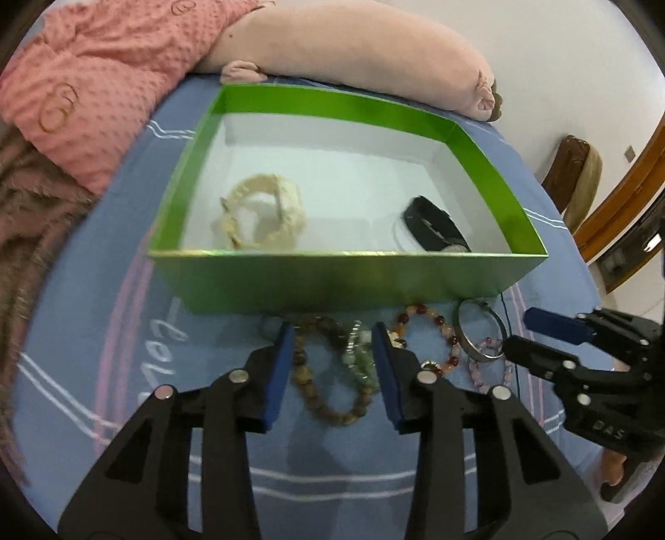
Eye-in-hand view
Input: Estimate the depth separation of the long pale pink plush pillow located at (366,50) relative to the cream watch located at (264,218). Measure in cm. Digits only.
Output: 12.9
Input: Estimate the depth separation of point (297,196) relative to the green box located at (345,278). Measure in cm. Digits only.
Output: 3.7
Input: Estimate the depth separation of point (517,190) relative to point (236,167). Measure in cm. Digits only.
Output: 13.3
